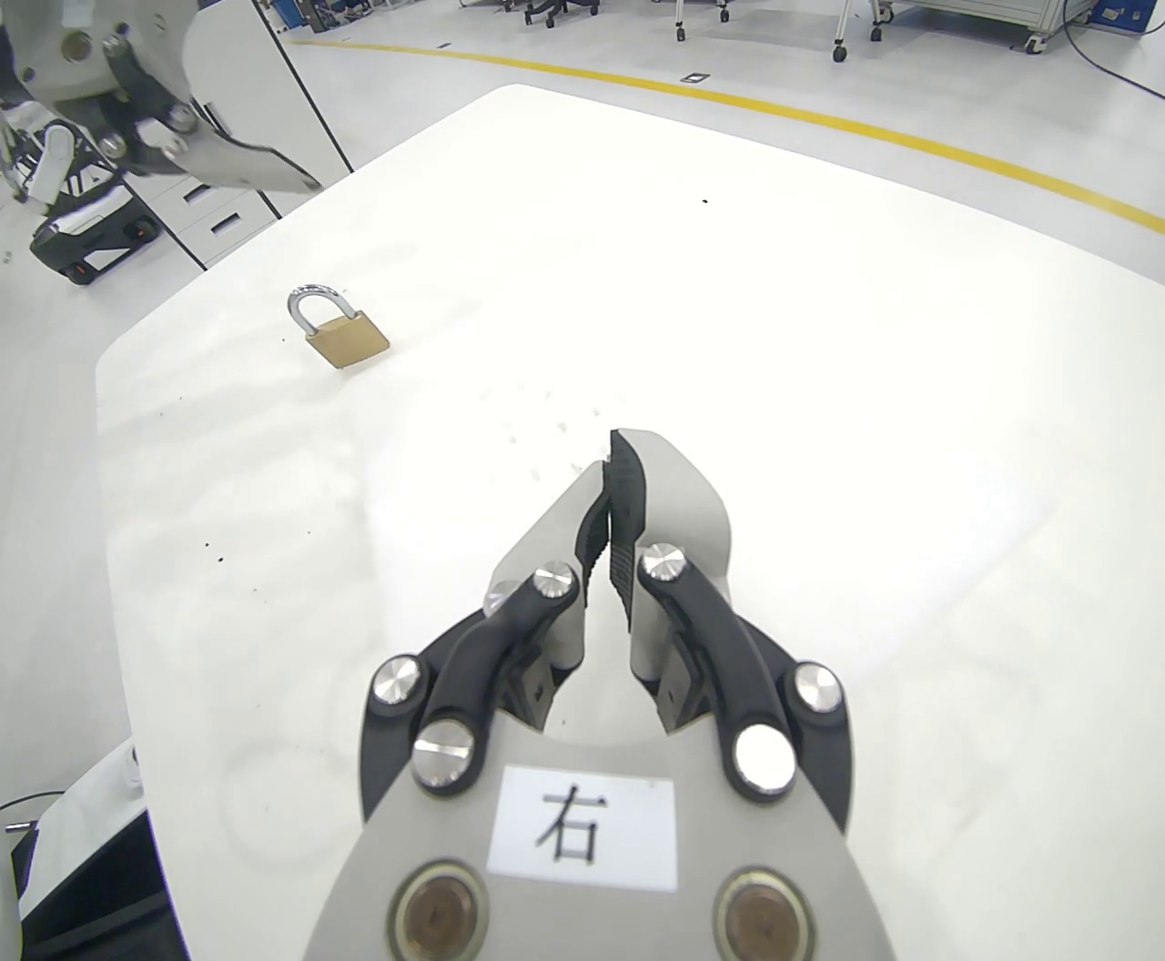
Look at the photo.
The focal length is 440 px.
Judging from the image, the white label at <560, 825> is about 2 cm long.
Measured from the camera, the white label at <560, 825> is 5 cm away.
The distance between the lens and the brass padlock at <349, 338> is 31 cm.
